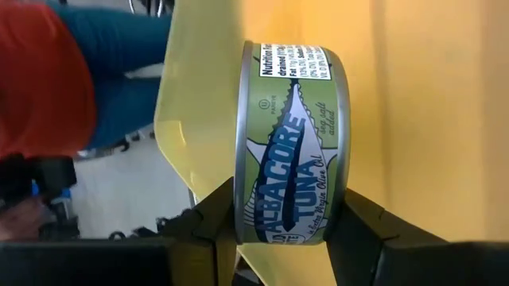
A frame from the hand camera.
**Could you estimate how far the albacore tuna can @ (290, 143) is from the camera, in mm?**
~74 millimetres

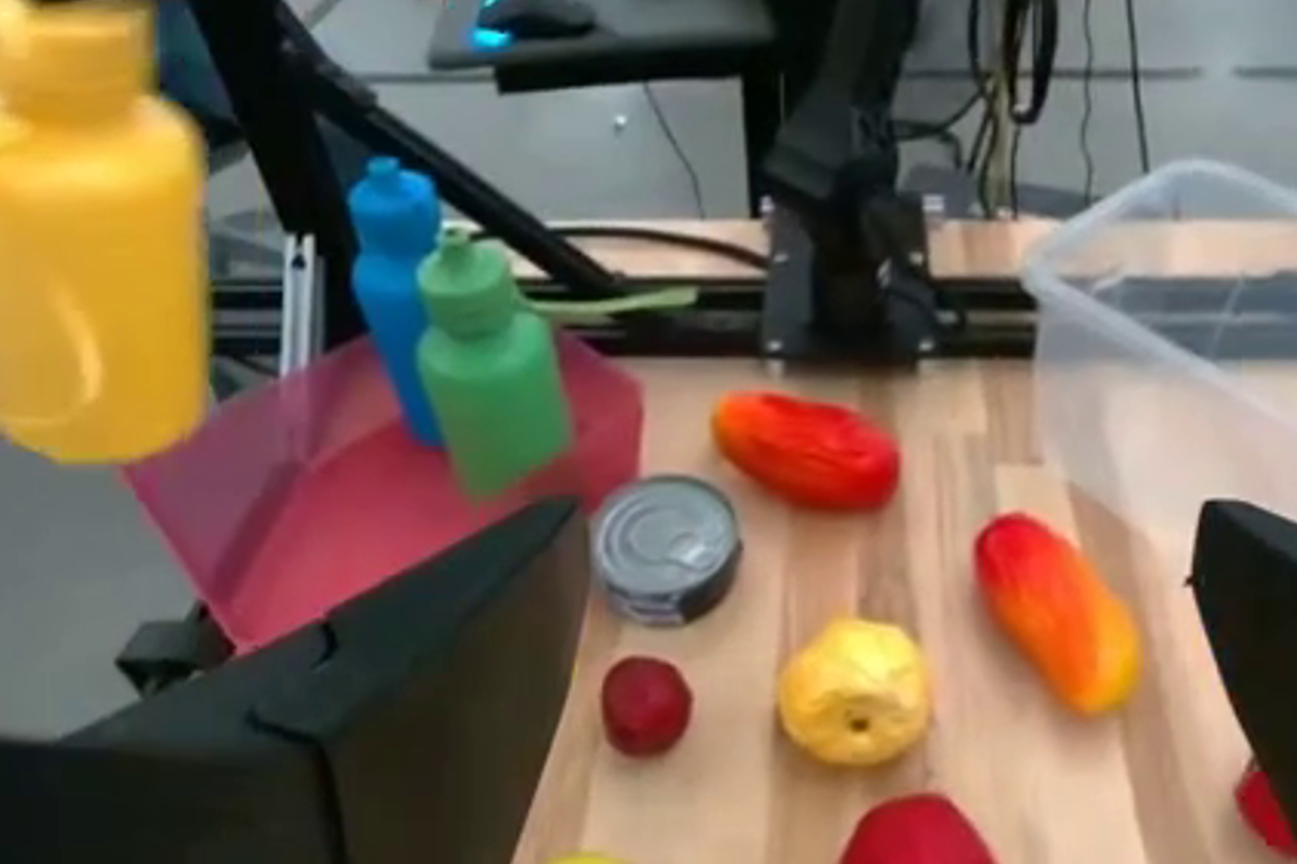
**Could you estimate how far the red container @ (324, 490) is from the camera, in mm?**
~647 millimetres

